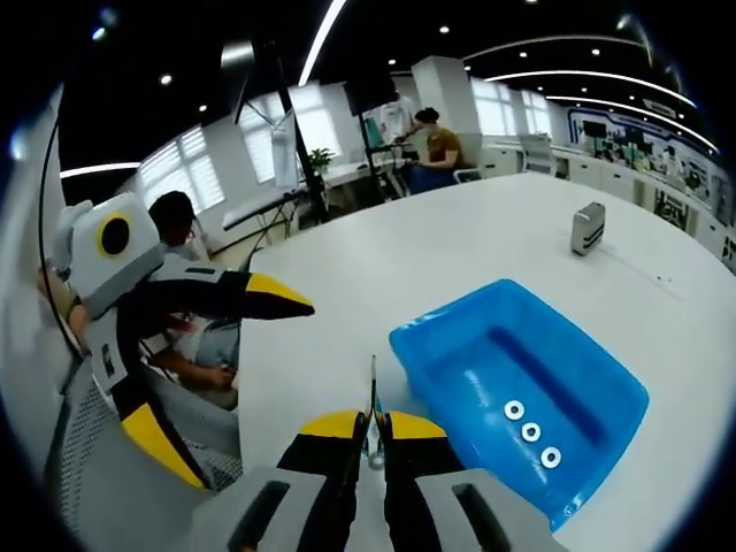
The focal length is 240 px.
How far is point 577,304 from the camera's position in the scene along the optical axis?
8.10 inches

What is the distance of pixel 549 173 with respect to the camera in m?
1.833

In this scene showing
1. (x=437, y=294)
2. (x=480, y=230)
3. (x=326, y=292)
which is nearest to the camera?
(x=437, y=294)

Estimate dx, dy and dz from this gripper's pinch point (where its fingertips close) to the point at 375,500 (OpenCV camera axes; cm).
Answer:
(-0.1, 7.7, -0.8)

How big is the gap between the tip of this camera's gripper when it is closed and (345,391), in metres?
0.084

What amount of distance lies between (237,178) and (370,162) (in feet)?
9.853

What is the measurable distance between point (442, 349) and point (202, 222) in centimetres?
465.7

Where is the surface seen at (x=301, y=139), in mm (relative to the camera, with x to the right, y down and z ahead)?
(-233, -516, 675)

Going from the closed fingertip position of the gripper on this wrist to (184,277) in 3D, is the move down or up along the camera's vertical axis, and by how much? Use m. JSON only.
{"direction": "up", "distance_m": 0.072}

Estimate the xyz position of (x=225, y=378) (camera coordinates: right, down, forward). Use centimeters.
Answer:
(-45.1, 26.7, 62.2)

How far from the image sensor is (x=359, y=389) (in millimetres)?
201

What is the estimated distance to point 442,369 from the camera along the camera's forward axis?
192 mm

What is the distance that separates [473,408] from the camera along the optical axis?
0.157 metres

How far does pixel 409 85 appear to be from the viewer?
3.238 meters

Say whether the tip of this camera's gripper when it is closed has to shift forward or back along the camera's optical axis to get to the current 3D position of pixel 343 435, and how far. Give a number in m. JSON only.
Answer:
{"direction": "back", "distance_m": 0.050}

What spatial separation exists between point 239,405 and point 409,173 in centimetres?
198.8

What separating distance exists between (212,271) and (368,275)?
23.9 centimetres

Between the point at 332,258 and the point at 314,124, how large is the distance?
407.9 cm

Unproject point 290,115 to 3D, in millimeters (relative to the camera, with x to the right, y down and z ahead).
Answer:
(-230, -505, 526)

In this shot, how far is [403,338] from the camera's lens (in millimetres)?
170

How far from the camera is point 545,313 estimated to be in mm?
152

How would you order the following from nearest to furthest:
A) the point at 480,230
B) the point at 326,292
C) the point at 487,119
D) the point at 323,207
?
the point at 326,292
the point at 480,230
the point at 323,207
the point at 487,119

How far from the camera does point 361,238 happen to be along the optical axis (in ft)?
1.585

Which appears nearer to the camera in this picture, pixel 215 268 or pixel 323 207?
pixel 215 268

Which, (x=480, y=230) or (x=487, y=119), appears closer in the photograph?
(x=480, y=230)

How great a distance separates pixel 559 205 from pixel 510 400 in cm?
56.5
